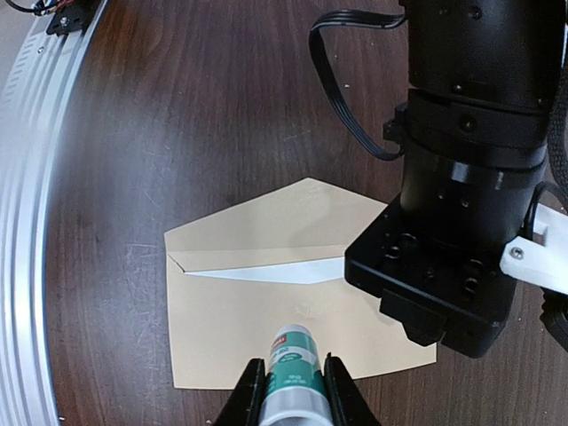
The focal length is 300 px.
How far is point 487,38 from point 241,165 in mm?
204

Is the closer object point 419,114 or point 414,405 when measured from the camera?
point 419,114

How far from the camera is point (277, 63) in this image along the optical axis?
0.878ft

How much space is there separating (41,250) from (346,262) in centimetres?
27.0

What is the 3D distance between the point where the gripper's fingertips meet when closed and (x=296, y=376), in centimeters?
1.6

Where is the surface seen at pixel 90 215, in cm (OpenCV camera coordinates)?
(-17.3, 0.4, 22.4)

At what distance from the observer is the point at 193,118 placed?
249 mm

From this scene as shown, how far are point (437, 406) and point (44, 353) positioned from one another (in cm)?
36.4

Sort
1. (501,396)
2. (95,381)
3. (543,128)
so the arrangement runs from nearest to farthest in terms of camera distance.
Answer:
(543,128), (95,381), (501,396)

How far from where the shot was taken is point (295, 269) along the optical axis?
22.7 centimetres

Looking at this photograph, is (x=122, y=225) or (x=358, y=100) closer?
(x=122, y=225)

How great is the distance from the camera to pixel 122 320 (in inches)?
8.21

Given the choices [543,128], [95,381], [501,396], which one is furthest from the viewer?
[501,396]

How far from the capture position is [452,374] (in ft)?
0.716

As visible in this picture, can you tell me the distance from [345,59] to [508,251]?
0.816 feet

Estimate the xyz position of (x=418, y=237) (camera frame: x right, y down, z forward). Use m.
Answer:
(0.052, 0.011, 0.113)

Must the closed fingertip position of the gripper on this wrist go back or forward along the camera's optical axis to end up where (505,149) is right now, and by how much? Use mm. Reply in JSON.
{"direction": "back", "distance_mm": 17}

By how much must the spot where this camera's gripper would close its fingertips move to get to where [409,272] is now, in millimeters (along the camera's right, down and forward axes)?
(42, -32, 10)

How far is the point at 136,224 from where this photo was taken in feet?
0.741

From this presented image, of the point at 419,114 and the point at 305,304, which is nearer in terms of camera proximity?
the point at 419,114

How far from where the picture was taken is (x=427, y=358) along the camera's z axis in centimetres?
22.0

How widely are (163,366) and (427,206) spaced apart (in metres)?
0.221

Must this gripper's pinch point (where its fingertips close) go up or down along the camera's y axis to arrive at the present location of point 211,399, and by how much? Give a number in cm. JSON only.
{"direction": "down", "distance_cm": 9.5}

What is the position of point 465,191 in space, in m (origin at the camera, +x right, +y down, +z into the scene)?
(0.060, -0.007, 0.090)

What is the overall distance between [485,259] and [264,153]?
188 millimetres

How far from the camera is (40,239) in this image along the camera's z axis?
214 millimetres

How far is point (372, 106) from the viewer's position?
26.5 centimetres
